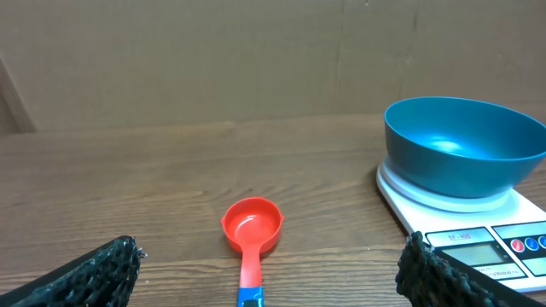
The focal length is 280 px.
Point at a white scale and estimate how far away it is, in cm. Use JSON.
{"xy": [486, 230], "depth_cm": 28.3}
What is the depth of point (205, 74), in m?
0.56
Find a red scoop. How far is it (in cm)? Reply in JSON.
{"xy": [252, 218], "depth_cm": 32.6}
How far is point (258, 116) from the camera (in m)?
0.61
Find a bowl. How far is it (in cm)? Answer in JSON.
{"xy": [467, 144], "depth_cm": 37.9}
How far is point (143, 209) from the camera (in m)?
0.37
